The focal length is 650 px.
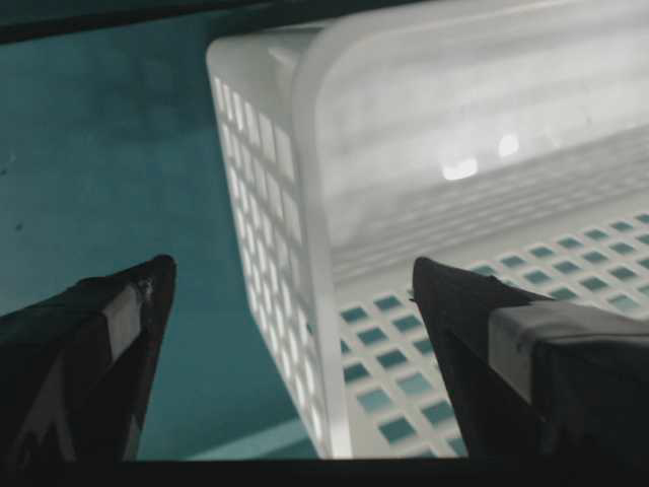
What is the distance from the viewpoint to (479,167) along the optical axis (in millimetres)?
296

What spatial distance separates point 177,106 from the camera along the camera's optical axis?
0.765 ft

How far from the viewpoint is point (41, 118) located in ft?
0.71

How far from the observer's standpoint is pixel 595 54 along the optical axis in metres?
0.30

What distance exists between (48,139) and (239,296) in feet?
0.32

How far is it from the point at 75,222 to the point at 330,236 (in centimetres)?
10.4

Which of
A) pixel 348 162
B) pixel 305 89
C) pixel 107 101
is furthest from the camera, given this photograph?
pixel 348 162

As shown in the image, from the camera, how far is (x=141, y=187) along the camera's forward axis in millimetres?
238

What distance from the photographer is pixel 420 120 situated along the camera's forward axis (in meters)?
0.28

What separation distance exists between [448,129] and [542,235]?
0.07m

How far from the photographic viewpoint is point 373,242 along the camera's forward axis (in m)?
0.29

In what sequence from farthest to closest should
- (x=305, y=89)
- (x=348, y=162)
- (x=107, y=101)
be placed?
(x=348, y=162)
(x=107, y=101)
(x=305, y=89)

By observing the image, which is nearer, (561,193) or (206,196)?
(206,196)

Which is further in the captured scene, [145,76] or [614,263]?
[614,263]

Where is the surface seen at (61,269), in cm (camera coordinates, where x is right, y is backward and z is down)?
(-9.2, -23.6, 1.1)

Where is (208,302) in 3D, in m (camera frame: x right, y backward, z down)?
(-0.043, -0.266, 0.026)

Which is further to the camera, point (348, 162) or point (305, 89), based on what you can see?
point (348, 162)

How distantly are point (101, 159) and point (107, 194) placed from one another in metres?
0.01

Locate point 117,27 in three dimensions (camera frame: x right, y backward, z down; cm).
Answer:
(-6.6, -21.5, -7.1)

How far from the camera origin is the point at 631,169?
33.3 centimetres

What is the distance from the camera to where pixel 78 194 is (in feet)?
0.76

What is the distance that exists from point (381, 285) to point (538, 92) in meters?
0.11

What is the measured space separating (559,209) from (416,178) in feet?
0.28
